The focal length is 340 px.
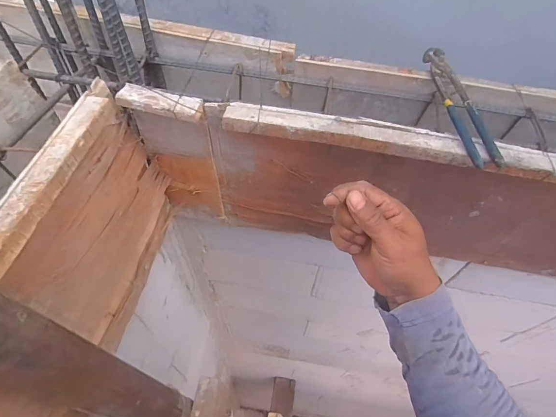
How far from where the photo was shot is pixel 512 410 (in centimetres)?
34.3

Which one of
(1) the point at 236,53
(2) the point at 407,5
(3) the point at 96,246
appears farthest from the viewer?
(2) the point at 407,5

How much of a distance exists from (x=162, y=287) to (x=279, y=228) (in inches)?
11.37

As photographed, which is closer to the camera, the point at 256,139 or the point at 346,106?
the point at 256,139

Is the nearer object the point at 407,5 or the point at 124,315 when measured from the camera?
the point at 124,315

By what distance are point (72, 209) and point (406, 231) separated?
384 millimetres

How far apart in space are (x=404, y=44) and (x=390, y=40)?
6.0cm

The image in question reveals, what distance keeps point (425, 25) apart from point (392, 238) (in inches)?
43.86

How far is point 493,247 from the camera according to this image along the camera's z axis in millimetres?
619

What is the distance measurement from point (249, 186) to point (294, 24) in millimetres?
830

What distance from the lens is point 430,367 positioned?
354mm

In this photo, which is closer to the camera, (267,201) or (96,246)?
(96,246)

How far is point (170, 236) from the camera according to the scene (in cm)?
75.5

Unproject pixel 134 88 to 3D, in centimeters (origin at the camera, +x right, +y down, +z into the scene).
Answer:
(-19.4, -16.5, 46.4)

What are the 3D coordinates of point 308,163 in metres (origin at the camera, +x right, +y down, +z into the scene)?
(0.048, -0.070, 0.524)

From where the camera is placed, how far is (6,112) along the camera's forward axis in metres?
0.451

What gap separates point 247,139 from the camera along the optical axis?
507mm

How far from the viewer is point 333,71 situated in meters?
0.511

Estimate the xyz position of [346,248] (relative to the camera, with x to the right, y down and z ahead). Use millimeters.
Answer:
(75, 43, 367)

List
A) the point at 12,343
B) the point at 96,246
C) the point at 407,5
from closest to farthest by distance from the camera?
the point at 12,343 → the point at 96,246 → the point at 407,5

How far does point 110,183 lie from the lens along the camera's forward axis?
472 millimetres

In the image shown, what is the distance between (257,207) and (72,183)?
0.313 m

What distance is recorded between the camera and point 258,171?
55.8 cm
